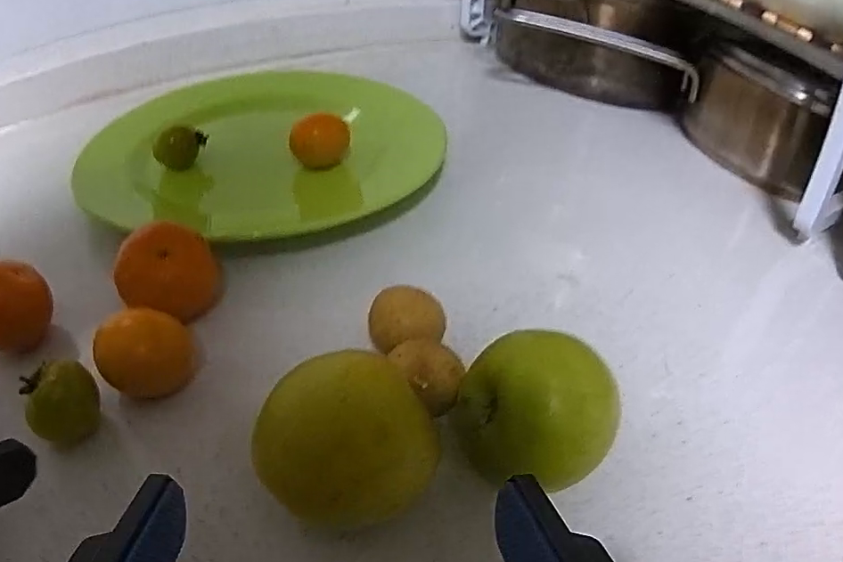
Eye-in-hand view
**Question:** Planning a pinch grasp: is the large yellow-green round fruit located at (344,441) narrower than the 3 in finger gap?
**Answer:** yes

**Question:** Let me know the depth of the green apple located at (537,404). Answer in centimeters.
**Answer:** Maybe 13.6 cm.

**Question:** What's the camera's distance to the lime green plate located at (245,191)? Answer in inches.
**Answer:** It's about 11.1 in away.

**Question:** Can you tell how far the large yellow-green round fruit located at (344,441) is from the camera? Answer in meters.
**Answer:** About 0.129 m from the camera.

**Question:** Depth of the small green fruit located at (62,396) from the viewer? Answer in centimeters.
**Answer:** Roughly 16.5 cm.

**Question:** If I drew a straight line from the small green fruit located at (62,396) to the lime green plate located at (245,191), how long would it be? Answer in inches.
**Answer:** It comes to 6.2 in.

